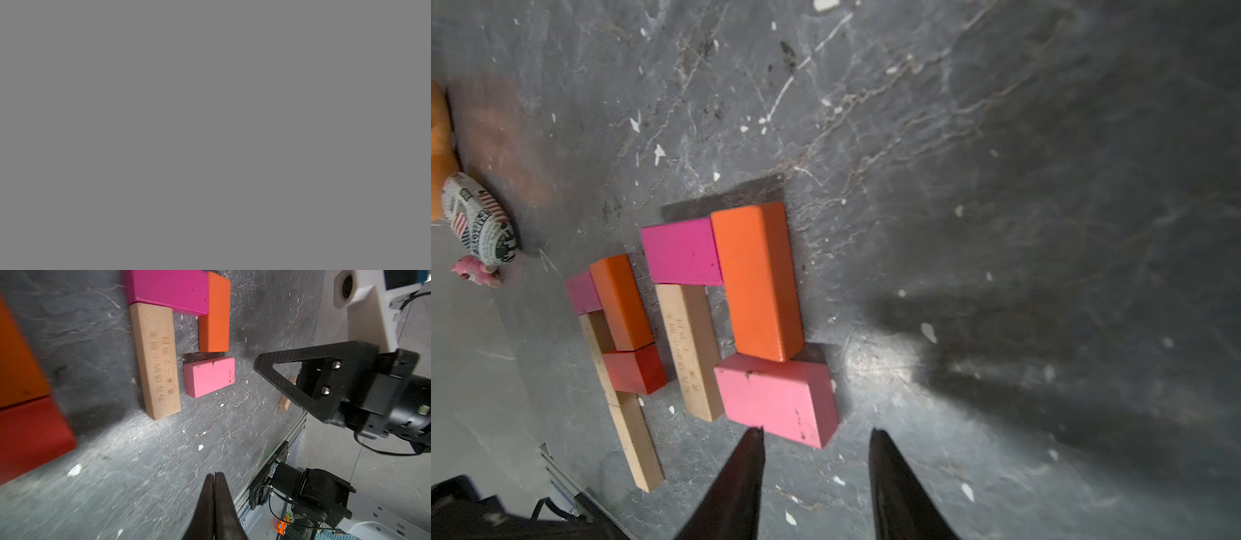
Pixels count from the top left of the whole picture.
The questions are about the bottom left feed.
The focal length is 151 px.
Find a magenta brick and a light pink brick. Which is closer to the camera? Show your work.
Magenta brick: pixel (168, 290), depth ≈ 10.0 cm
Light pink brick: pixel (210, 376), depth ≈ 14.5 cm
Comparison: 10.0 < 14.5
Closer to the camera: magenta brick
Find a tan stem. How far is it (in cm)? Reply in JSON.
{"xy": [156, 361], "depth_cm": 10.5}
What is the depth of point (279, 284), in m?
0.233
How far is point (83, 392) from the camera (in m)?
0.090
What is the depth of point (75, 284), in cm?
7.8
